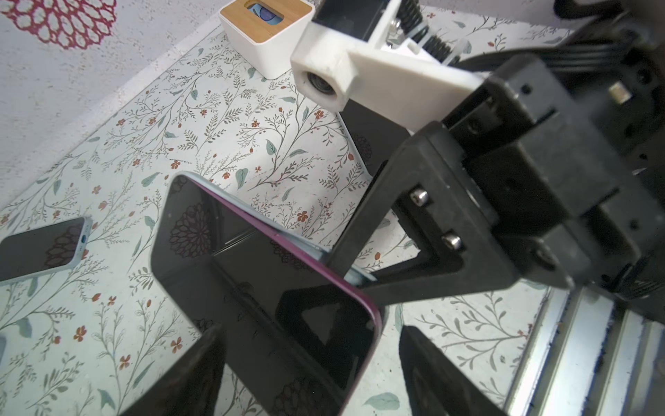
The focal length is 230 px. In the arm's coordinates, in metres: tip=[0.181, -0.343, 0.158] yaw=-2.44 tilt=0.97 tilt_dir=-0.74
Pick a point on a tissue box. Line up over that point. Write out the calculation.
Tissue box: pixel (264, 41)
Where the gripper would land: (341, 339)
Error right in the image ≈ -0.090 m
Error up in the image ≈ 0.395 m
Image right, in the arm's axes = (cos(yaw), sin(yaw)) = (cos(-2.44), sin(-2.44)) = (-0.764, -0.645)
Image up, in the arm's axes = (-sin(yaw), cos(yaw)) = (0.645, -0.764)
Move = error right × image right + error up × image up = -0.090 × (-0.764, -0.645) + 0.395 × (0.645, -0.764) = (0.324, -0.244) m
Goal = tip + move = (0.181, -0.343) + (0.324, -0.244) = (0.505, -0.587) m
Distance to move = √(0.324² + (-0.244)²) = 0.406 m
Already lined up (within 0.02 m)? 0.406 ≥ 0.02, so no
